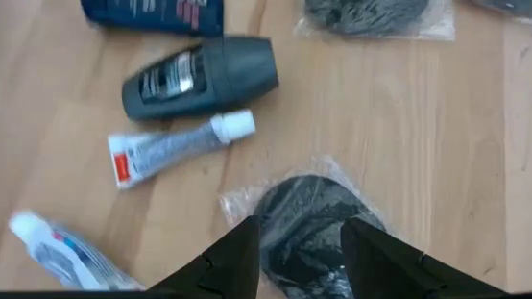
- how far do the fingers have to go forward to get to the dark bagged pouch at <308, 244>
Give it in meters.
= 0.066
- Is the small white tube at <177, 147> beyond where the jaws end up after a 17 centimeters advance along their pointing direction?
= no
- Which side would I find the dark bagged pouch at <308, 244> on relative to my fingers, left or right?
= right
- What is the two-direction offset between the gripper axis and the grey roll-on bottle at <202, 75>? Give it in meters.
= 0.052 to the left and 0.046 up
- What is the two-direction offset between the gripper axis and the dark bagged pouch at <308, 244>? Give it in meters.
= 0.013 to the right and 0.049 down
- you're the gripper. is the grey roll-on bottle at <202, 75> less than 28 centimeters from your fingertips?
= yes
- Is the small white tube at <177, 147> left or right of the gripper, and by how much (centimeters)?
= 6.8 to the left
